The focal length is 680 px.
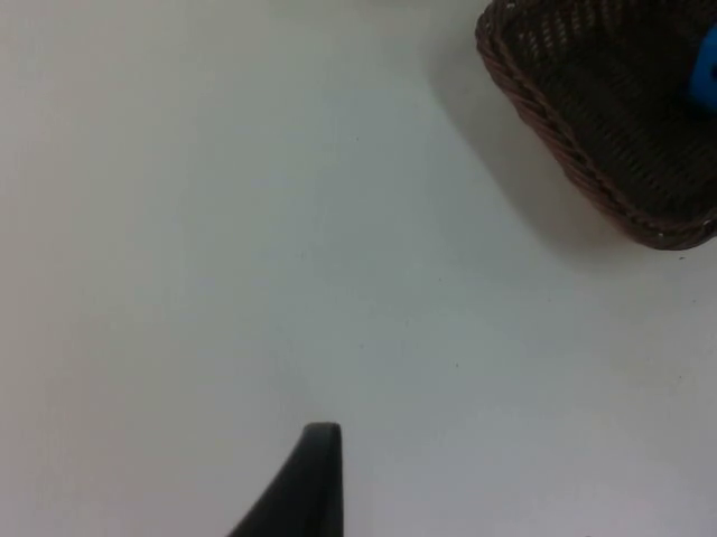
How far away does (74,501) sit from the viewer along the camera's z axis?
14.92 inches

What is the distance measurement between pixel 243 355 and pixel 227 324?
0.072 ft

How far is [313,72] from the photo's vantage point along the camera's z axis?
487mm

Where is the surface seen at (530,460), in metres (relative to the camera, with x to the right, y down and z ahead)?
(0.094, 0.101, 0.388)

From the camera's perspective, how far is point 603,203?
1.248ft

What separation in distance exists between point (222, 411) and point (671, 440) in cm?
25.6

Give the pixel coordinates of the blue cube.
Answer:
[706, 68]

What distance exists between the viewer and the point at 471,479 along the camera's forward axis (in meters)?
0.384

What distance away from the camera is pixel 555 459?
0.388m

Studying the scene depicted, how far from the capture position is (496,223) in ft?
1.455

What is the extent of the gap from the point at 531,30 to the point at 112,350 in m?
0.330

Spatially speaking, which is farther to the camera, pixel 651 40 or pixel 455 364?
pixel 651 40

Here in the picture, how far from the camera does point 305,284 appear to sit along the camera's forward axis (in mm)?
427

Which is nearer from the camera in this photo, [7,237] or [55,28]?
[7,237]

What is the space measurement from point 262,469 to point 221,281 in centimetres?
11.8

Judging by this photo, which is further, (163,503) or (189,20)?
(189,20)

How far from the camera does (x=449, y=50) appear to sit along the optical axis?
494 mm

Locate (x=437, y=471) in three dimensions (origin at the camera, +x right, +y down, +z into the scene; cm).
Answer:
(4.2, 10.7, 38.5)
